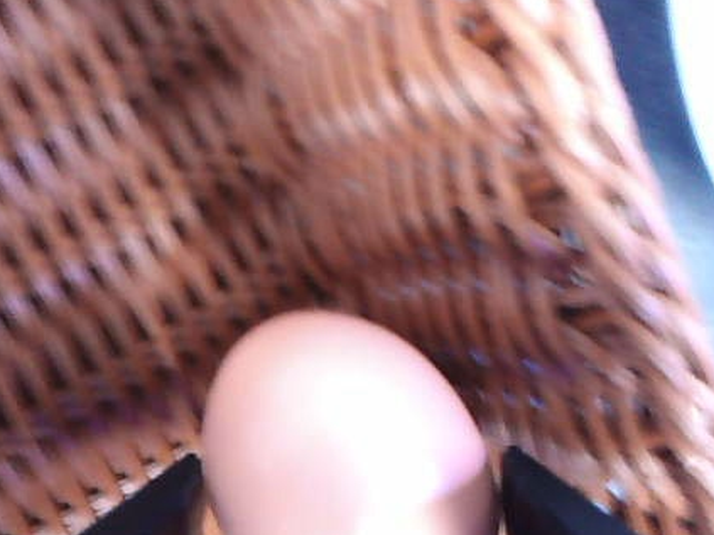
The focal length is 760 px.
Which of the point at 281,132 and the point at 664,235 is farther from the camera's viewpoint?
the point at 281,132

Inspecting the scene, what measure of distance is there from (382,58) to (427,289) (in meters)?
0.038

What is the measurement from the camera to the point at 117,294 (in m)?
0.134

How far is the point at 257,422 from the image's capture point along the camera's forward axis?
0.108m

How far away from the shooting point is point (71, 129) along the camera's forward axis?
0.130 meters

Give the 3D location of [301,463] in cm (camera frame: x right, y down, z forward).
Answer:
(-0.8, 2.7, 10.4)

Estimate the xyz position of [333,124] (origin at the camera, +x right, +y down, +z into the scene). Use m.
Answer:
(-0.004, -0.023, 0.123)

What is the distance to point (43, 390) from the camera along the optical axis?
5.18 inches

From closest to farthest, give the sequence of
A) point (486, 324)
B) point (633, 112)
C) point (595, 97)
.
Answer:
point (595, 97), point (486, 324), point (633, 112)

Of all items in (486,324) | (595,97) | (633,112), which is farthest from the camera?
(633,112)

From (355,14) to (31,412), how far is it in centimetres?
8.5

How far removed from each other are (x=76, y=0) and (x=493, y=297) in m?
0.083

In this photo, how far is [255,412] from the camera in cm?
10.9

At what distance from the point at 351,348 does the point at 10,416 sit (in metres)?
0.062

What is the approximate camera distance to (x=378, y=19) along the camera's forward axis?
0.108 meters

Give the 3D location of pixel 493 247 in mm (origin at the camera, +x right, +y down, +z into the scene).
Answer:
(20, -3, 113)

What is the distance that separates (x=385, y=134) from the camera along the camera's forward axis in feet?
0.383

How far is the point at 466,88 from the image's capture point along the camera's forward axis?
0.104 metres

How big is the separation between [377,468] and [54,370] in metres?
0.063

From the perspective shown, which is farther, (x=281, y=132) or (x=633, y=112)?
(x=633, y=112)

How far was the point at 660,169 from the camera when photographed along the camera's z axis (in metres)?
0.175
